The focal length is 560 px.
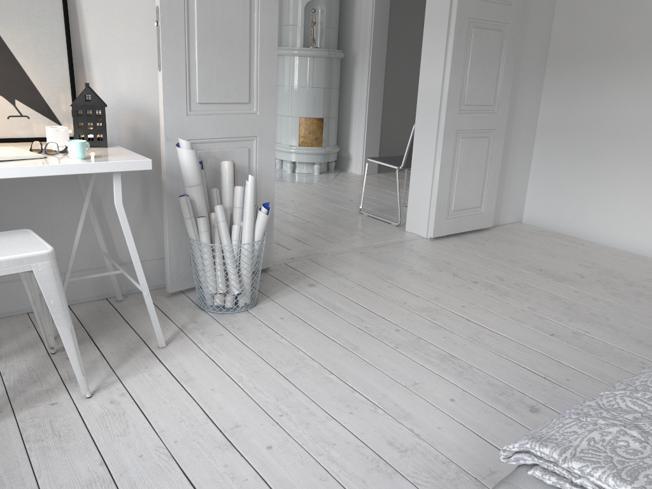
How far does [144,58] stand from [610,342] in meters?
2.48

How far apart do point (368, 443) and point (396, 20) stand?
6482mm

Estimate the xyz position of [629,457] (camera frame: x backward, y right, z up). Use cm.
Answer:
(-82, 44, -31)

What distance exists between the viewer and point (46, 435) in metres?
1.74

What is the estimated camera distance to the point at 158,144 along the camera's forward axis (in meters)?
2.73

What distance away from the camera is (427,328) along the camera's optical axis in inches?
103

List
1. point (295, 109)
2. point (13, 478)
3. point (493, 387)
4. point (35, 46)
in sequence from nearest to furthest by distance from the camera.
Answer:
point (13, 478)
point (493, 387)
point (35, 46)
point (295, 109)

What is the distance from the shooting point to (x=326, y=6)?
5897mm

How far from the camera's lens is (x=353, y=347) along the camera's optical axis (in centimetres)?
239

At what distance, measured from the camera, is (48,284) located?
1.80 metres

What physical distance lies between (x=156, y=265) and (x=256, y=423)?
1.31 meters

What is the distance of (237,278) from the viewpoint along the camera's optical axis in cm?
265

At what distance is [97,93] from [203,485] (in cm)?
177

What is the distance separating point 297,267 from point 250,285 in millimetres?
643

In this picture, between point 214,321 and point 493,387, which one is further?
point 214,321

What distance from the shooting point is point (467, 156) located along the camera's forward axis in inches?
157

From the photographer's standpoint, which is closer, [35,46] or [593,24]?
[35,46]

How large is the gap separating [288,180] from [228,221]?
10.7ft

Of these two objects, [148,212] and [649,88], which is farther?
[649,88]

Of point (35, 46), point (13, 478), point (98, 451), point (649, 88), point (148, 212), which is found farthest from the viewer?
point (649, 88)

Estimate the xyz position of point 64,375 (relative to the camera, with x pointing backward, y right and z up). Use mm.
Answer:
(-2069, -958, -489)

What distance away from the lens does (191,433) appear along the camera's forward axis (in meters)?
1.78

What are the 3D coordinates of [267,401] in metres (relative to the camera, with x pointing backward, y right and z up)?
(-1.97, -0.20, -0.55)
